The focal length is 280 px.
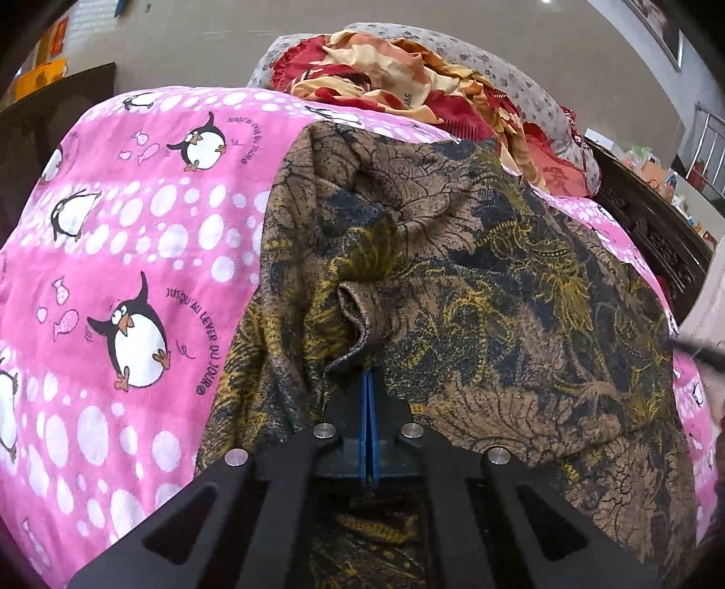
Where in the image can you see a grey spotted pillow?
(521, 77)

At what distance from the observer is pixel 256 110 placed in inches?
6.44

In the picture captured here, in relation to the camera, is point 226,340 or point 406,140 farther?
point 406,140

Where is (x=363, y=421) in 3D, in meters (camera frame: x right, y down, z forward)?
(0.000, 0.038, 0.083)

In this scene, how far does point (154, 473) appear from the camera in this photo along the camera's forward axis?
67mm

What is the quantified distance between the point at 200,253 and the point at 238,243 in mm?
22

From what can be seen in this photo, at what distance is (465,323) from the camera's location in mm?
137

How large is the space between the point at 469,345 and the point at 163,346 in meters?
0.14

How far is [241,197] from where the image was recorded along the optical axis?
5.78 inches

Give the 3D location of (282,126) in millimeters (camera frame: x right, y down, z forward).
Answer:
(-57, -125, 163)

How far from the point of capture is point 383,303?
0.13 metres

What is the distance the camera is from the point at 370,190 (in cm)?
16.1

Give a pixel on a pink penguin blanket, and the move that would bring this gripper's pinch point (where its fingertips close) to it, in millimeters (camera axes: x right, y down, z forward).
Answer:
(136, 227), offset (-134, -80, -10)

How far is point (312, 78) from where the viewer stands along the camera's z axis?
0.38 meters

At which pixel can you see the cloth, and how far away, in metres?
[354, 313], 0.110 metres

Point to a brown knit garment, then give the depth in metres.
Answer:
(499, 295), 0.150 metres

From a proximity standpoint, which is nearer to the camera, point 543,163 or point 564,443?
point 564,443

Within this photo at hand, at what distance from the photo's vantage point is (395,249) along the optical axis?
14.4 cm

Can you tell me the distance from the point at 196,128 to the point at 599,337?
1.118ft

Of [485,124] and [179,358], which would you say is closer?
[179,358]

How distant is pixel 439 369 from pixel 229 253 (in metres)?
0.12
